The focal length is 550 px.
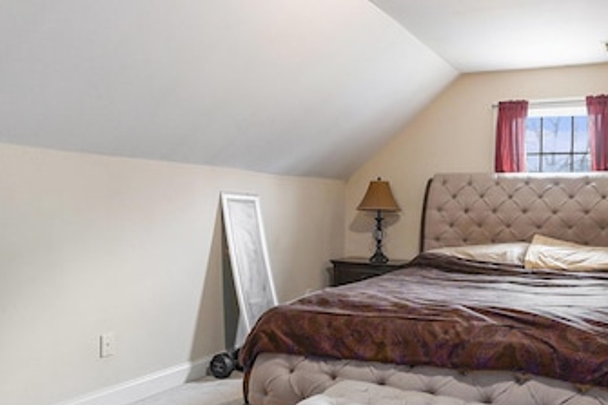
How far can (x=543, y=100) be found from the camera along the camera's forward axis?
14.9 feet

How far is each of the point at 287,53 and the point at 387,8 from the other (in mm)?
697

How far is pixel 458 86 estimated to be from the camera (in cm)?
498

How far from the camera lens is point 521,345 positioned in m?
2.13

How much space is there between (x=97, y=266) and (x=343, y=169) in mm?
2640

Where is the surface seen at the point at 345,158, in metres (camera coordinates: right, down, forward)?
(0.41, -0.40, 5.12)

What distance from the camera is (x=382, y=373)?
8.10ft

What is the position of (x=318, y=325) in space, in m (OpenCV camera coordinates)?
(0.08, 0.58, 2.66)

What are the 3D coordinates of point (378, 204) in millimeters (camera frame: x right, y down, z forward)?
(690, 16, 4974)

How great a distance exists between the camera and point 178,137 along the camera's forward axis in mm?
3517

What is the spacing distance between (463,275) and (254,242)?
1.59 m

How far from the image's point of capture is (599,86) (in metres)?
4.31

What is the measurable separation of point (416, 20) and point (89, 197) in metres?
2.25

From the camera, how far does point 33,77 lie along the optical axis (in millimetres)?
2593

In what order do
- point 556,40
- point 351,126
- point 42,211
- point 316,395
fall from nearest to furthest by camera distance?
point 316,395, point 42,211, point 556,40, point 351,126

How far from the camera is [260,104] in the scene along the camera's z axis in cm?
365

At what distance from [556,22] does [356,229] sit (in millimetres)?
2772

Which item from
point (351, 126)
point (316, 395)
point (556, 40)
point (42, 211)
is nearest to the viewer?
point (316, 395)

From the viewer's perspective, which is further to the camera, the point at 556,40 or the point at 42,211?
the point at 556,40

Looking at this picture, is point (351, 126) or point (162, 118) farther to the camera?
point (351, 126)

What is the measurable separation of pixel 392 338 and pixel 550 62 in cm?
310

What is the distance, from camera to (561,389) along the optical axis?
6.63ft

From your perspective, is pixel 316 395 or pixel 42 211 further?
pixel 42 211
